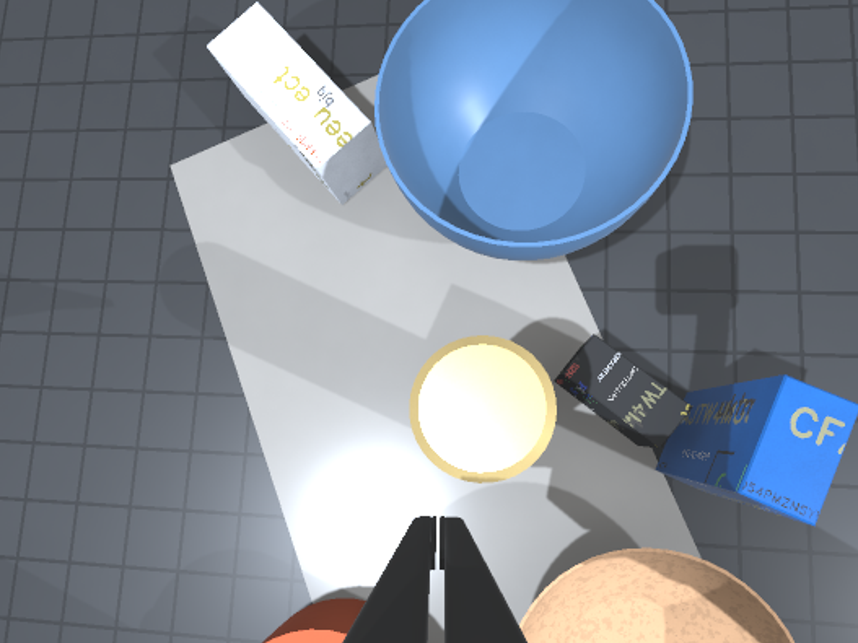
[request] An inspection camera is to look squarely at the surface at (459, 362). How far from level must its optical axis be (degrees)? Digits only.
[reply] 90
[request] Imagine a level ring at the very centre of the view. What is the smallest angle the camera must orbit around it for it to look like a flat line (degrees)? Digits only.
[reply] 76
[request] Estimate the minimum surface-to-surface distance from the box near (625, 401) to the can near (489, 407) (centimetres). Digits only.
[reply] 1.9
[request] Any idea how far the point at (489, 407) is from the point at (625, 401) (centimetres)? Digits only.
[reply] 11.3
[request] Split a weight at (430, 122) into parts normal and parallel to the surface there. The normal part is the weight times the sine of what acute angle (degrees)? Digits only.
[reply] 36
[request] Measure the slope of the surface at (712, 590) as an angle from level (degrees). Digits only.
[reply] 51
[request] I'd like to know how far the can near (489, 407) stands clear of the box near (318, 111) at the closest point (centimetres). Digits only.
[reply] 14.2
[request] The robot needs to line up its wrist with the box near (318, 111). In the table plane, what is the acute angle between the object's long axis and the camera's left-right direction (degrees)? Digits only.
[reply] 49
